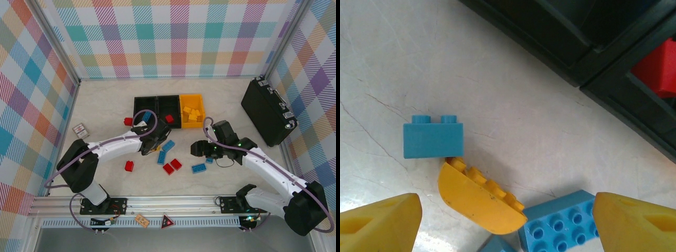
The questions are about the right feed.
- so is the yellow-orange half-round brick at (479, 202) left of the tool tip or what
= yes
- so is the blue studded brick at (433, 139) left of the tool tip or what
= yes
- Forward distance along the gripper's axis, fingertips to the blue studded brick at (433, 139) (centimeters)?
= 3.0
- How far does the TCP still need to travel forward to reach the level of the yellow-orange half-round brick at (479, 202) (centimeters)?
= 2.1
